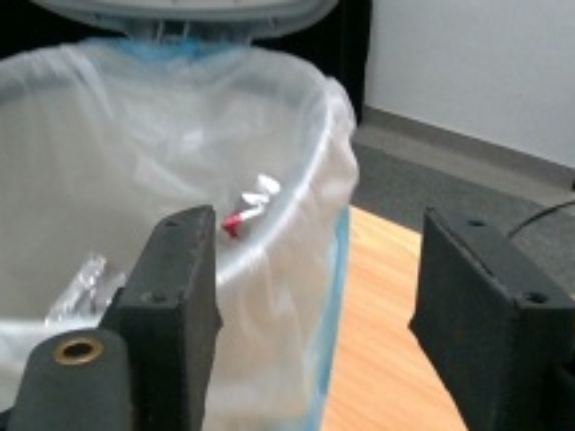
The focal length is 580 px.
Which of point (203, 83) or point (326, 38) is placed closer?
point (203, 83)

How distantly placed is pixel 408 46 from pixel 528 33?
1.212 feet

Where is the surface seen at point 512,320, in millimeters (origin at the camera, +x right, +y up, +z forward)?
(28, -13, 73)

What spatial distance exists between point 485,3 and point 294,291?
166.6cm

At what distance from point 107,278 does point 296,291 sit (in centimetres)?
15.4

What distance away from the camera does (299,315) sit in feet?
0.64

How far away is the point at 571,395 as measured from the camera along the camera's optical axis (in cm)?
7.1

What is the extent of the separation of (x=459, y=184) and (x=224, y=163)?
159.5cm

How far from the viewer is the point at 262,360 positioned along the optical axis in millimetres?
179

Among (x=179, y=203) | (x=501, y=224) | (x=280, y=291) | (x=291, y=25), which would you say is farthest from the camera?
(x=501, y=224)

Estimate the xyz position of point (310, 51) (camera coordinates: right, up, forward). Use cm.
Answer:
(6.5, 48.3, 171.6)

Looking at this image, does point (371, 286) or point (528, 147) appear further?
point (528, 147)

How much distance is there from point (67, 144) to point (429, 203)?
150.7cm

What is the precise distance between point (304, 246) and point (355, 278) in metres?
0.34

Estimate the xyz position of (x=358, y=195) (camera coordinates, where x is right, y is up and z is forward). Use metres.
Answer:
(0.212, 0.060, 1.769)

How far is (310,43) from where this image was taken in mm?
1708

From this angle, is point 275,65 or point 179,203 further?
point 179,203

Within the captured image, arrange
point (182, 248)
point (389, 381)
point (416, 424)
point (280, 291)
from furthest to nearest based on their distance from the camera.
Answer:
point (389, 381) → point (416, 424) → point (280, 291) → point (182, 248)

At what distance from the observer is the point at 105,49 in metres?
0.30

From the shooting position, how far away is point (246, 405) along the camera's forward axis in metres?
0.18

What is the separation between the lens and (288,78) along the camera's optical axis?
0.28 m

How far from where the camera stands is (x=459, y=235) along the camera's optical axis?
0.302 ft

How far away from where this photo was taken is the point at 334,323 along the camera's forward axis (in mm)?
241
